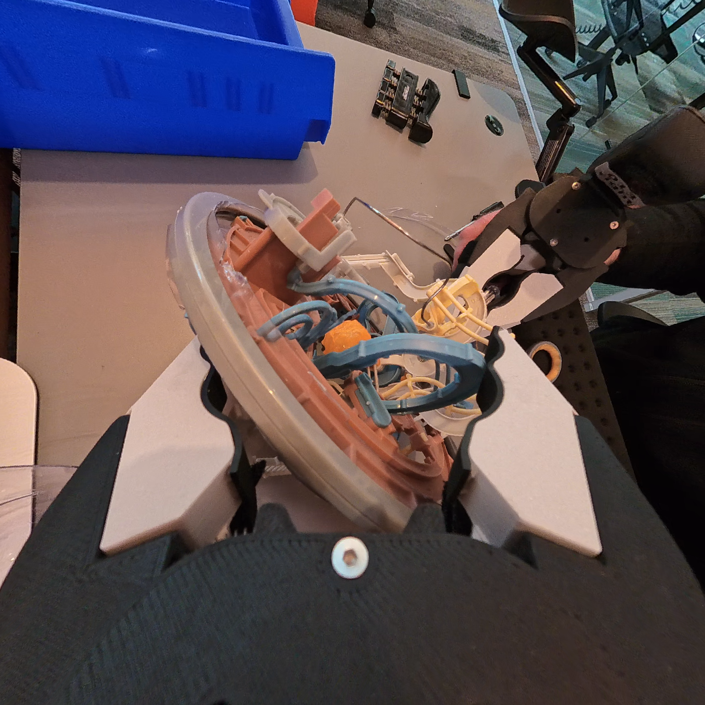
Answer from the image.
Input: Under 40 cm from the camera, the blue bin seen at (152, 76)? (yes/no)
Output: yes
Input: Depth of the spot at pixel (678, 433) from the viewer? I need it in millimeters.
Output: approximately 332 mm
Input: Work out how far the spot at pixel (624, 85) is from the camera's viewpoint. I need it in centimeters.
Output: approximately 251.2 cm
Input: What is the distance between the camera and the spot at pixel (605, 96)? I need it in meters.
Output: approximately 2.281 m
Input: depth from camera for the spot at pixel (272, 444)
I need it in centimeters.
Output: approximately 8.1 cm
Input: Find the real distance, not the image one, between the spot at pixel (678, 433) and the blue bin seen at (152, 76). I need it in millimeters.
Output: approximately 578 mm
